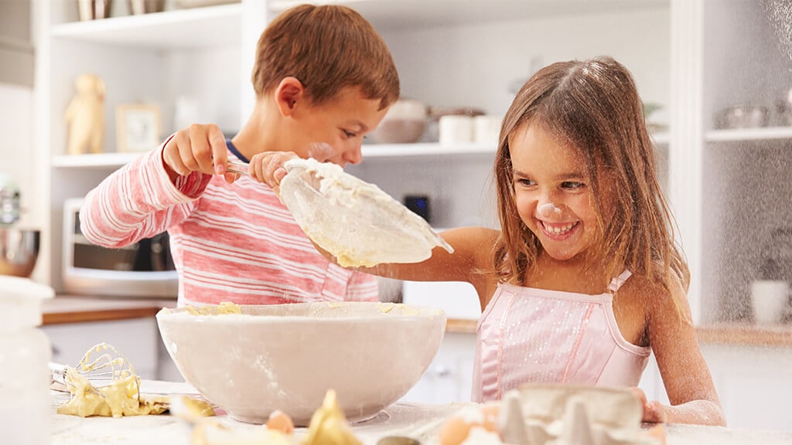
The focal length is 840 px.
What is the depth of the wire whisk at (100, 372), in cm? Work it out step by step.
Edge pixels: (50, 375), (139, 376)
Real size ≈ 7.2 cm
Size in the image = sqrt((139 - 50)^2 + (376 - 375)^2) = 89 px
Depth = focal length * real size / size in the image = 840 * 7.2 / 89 = 68.0 cm
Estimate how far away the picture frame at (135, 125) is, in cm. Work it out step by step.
Edge pixels: (138, 103), (138, 152)
Real size ≈ 12.4 cm
Size in the image = 152 - 103 = 49 px
Depth = focal length * real size / size in the image = 840 * 12.4 / 49 = 212.6 cm
